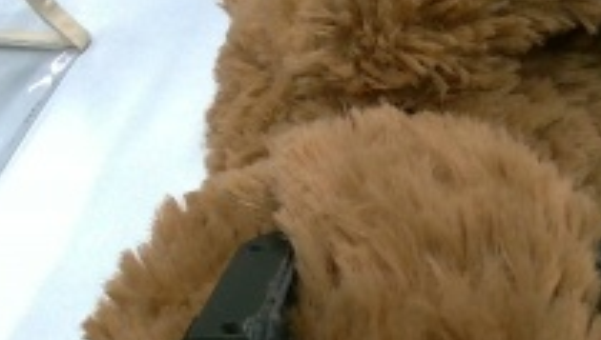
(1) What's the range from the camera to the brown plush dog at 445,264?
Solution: about 8 centimetres
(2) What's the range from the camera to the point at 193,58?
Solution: about 31 centimetres
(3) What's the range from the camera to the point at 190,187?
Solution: about 26 centimetres
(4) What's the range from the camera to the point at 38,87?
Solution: about 31 centimetres
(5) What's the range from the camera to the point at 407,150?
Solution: about 10 centimetres
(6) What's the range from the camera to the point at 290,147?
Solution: about 12 centimetres
